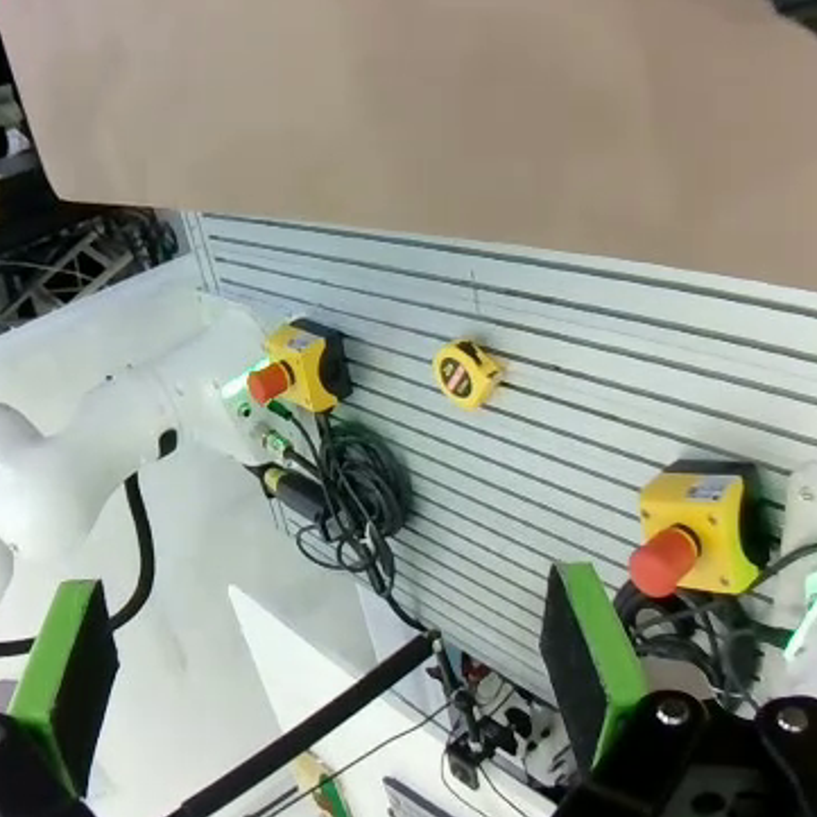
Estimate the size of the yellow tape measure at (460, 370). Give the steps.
True size ≈ 6.1 cm
Edge pixels: (438, 351), (490, 394)
Size in the image = √((490 − 438)² + (394 − 351)²) = 67 px
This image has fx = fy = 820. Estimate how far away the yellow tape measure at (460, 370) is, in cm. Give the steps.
Distance from the camera = focal length × true size ÷ size in the image = 820 × 6.1 ÷ 67 = 74.7 cm
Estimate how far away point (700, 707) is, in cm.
9.4
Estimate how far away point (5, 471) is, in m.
0.843
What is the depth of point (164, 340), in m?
2.186
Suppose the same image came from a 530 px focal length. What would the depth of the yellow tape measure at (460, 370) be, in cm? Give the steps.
Distance from the camera = focal length × true size ÷ size in the image = 530 × 6.1 ÷ 67 = 48.3 cm
